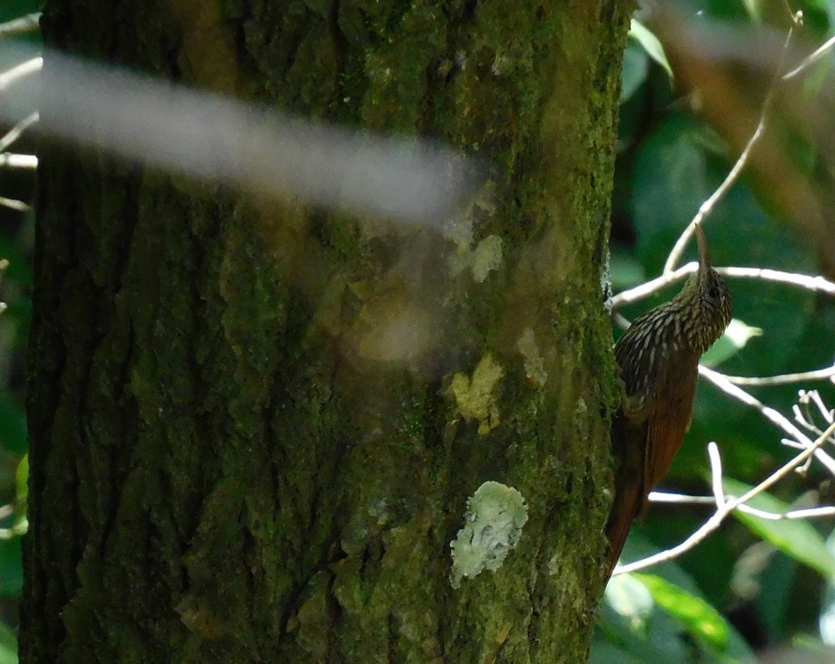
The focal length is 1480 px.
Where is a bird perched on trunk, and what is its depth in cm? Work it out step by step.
Position in the image: (661, 388)
Endpoints: (609, 571), (701, 230)
Apparent size = sqrt((701 - 609)**2 + (571 - 230)**2) = 353 px
True size ~ 23.5 cm
Depth = focal length * true size / apparent size = 1480 * 23.5 / 353 = 98.5 cm
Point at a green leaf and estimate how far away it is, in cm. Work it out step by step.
Position in the image: (689, 612)
Endpoints: (636, 574), (727, 642)
Apparent size = sqrt((727 - 636)**2 + (642 - 574)**2) = 114 px
True size ~ 7.6 cm
Depth = focal length * true size / apparent size = 1480 * 7.6 / 114 = 98.7 cm
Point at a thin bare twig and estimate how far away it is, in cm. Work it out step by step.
Position in the image: (736, 167)
Endpoints: (669, 272), (799, 17)
Apparent size = sqrt((799 - 669)**2 + (272 - 17)**2) = 286 px
True size ~ 19.3 cm
Depth = focal length * true size / apparent size = 1480 * 19.3 / 286 = 99.9 cm
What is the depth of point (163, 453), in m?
0.65
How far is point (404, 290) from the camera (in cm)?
65.4
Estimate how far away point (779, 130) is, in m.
1.12
